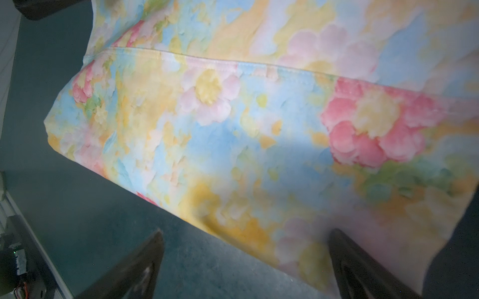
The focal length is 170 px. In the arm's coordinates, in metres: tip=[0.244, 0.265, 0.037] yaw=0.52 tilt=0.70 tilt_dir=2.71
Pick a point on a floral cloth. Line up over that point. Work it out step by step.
Floral cloth: at (287, 119)
Where the gripper would land: (251, 233)
Gap right in the picture ≈ 0.024 m
Gap up in the picture ≈ 0.064 m
Picture right, in the arm's axes = (cos(yaw), sin(yaw)) = (cos(0.52), sin(0.52)) = (0.868, 0.497)
Picture up, in the arm's axes = (-sin(yaw), cos(yaw)) = (-0.497, 0.868)
Move = gap right * picture right + gap up * picture up = 0.024 * (0.868, 0.497) + 0.064 * (-0.497, 0.868) = (-0.011, 0.067) m
Target = tip + move = (0.244, 0.265) + (-0.011, 0.067) = (0.233, 0.332) m
Distance to move = sqrt((-0.011)^2 + 0.067^2) = 0.068 m
Lined up already (within 0.02 m)? 0.068 >= 0.02, so no
